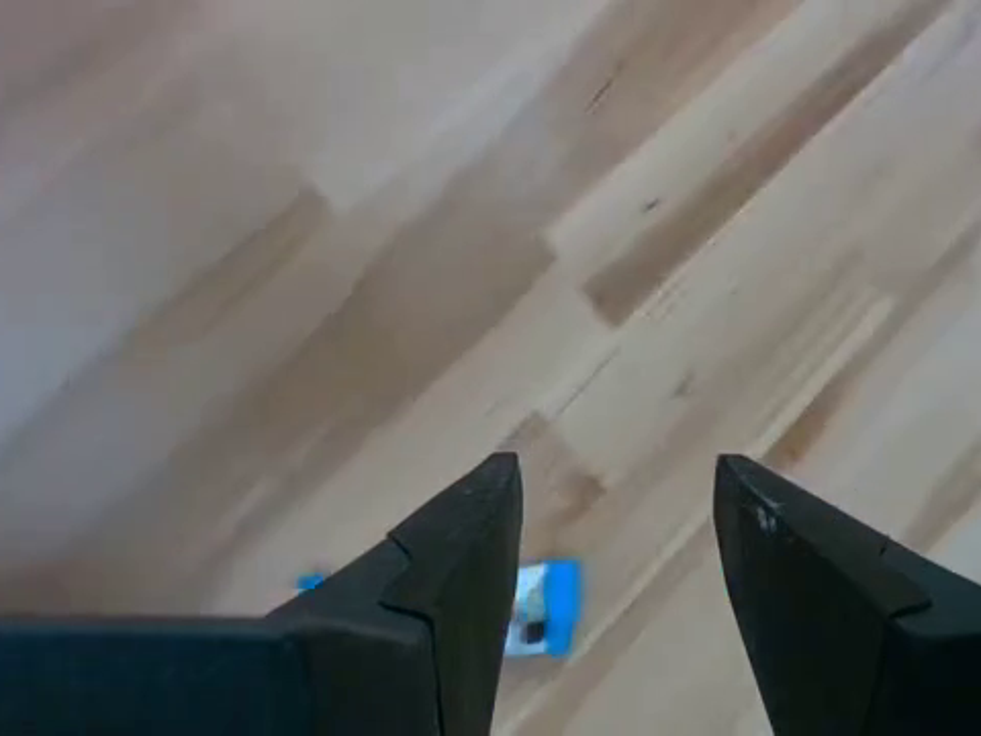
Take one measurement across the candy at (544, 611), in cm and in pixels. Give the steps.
Actual span ≈ 3.4 cm
Endpoints: (539, 655), (550, 561)
Span in the image = √((550 - 539)² + (655 - 561)²) = 95 px
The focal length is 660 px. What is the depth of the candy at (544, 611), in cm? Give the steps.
Distance = focal length × actual span / span in the image = 660 × 3.4 / 95 = 23.6 cm
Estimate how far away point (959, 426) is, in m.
0.329
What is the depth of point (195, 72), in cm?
17.7
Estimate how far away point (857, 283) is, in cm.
28.7
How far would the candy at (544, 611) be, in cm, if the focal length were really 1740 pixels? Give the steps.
Distance = focal length × actual span / span in the image = 1740 × 3.4 / 95 = 62.3 cm
